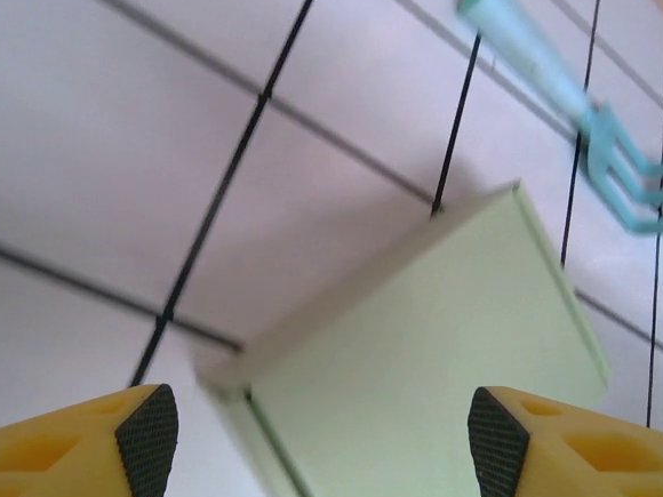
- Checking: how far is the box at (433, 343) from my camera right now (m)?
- 0.162 m
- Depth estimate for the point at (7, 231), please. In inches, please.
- 5.4 in
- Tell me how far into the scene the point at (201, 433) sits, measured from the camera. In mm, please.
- 157 mm
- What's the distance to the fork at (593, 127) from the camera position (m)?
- 0.294 m
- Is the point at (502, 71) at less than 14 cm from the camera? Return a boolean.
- false
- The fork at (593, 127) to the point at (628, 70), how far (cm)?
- 10.6 cm
